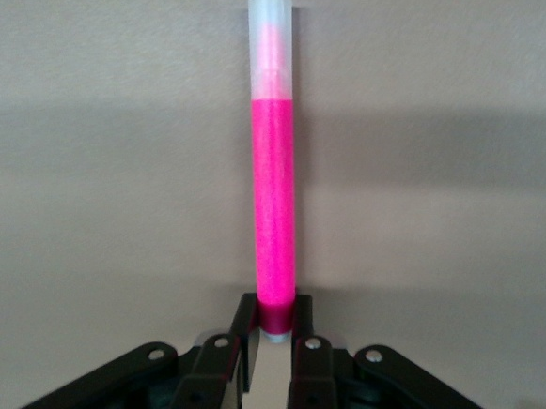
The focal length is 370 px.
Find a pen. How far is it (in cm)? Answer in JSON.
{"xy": [273, 213], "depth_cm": 13.5}
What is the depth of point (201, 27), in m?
0.14
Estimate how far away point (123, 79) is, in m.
0.15
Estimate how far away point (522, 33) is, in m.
0.13
